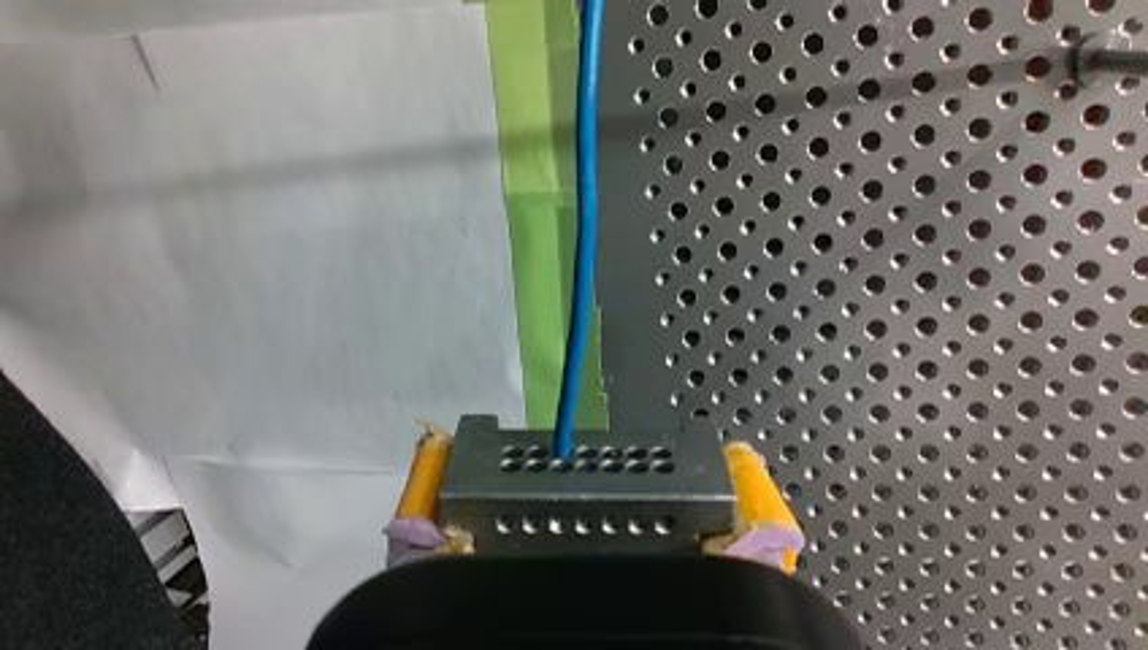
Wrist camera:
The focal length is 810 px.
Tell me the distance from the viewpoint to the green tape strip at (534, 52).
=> 35.5 cm
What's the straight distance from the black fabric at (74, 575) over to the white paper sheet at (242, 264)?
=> 22.5 cm
